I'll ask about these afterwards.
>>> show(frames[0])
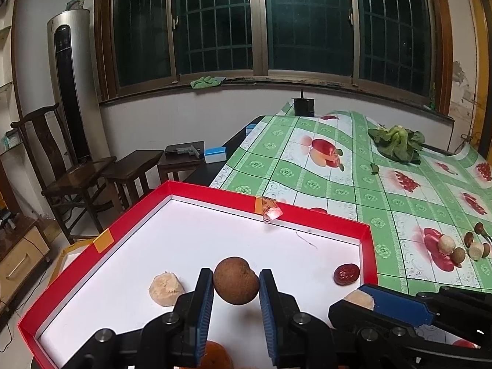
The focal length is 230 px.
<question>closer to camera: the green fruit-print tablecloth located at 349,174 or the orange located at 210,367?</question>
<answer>The orange.</answer>
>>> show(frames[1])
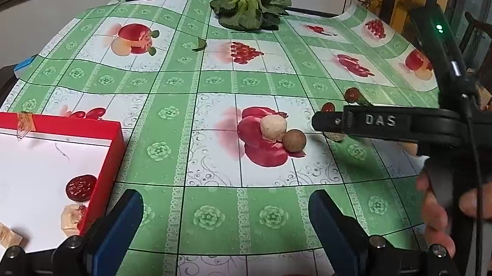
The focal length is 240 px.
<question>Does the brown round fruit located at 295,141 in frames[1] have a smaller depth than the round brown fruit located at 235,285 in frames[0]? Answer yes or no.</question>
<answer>No.</answer>
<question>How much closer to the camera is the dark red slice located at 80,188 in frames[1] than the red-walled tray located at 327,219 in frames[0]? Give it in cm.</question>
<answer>8.5 cm.</answer>
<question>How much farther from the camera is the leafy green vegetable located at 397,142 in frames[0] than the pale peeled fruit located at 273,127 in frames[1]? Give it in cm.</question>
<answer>22.7 cm.</answer>
